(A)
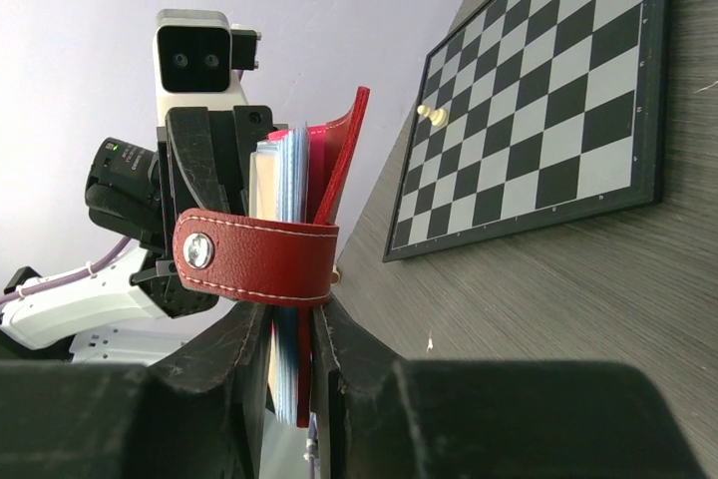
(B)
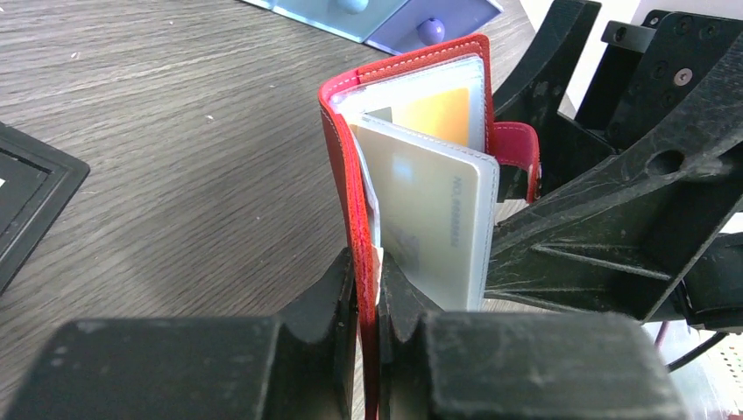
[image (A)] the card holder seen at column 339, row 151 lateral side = right
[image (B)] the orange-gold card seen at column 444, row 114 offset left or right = 3 cm to the right
